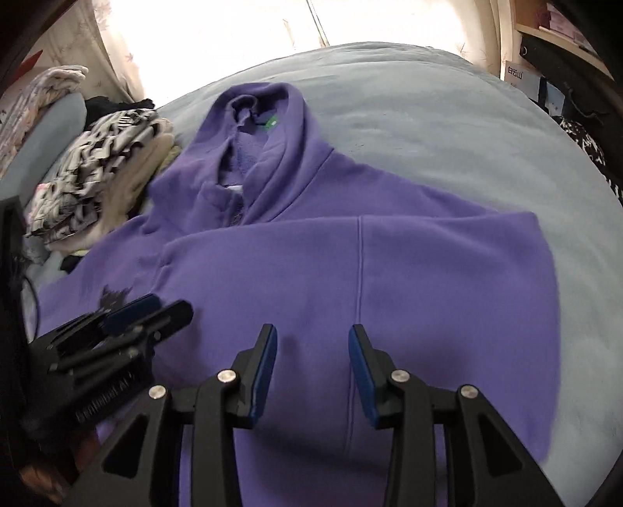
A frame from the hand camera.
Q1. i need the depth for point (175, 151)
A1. 370 millimeters

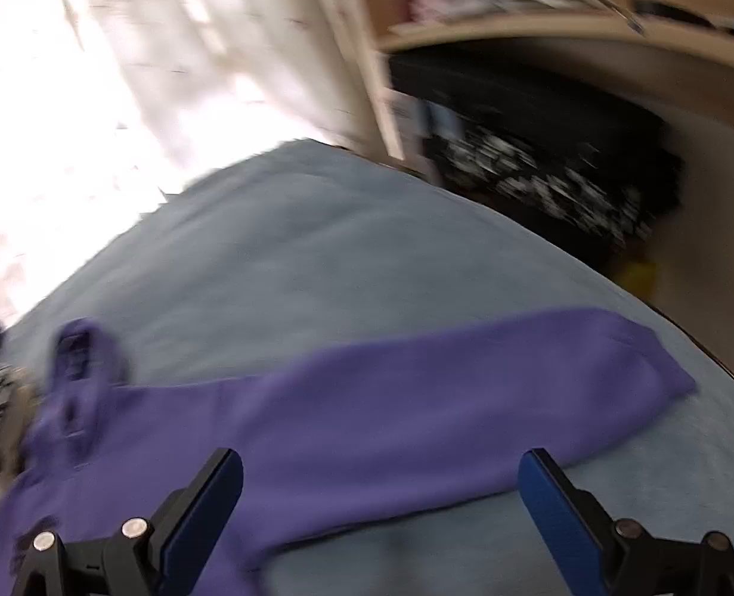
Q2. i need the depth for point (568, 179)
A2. 607 millimeters

